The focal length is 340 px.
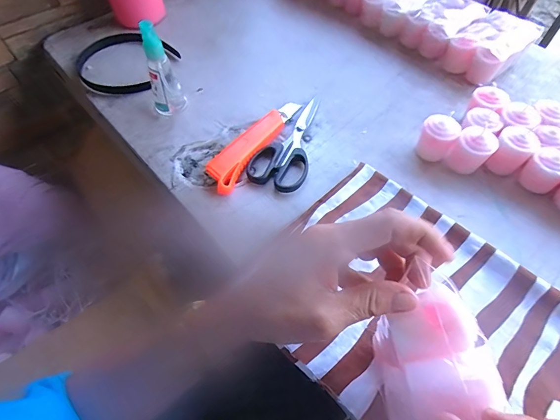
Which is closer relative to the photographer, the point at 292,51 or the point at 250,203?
the point at 250,203

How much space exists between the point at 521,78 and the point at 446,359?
0.44m

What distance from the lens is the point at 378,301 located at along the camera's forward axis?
190mm

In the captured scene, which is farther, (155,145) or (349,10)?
(349,10)

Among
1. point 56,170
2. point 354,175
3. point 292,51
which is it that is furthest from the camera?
point 56,170

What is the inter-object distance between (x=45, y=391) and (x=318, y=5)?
23.25 inches

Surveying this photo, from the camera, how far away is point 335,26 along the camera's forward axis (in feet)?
1.70

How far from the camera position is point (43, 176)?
72.6cm

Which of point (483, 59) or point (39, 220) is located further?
point (39, 220)

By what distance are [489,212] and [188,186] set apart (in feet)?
1.03

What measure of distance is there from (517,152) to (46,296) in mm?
728

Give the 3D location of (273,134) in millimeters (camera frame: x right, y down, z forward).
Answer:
(-7, -88, 396)

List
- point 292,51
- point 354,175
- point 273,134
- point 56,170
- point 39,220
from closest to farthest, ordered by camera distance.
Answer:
point 354,175 → point 273,134 → point 292,51 → point 39,220 → point 56,170

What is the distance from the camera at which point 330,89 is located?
44.1 cm

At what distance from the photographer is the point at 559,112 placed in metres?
0.36

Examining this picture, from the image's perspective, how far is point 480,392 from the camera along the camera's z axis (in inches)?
6.46

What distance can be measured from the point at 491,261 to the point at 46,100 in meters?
0.73

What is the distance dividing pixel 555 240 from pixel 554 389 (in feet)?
0.46

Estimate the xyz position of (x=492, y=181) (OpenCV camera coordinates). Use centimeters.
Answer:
(22.7, -3.0, 36.3)

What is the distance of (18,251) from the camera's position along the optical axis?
54.1cm

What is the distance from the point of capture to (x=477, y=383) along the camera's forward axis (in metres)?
0.17

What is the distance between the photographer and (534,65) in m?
0.46

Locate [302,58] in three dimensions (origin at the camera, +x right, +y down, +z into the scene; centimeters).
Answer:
(3.2, -21.3, 47.8)
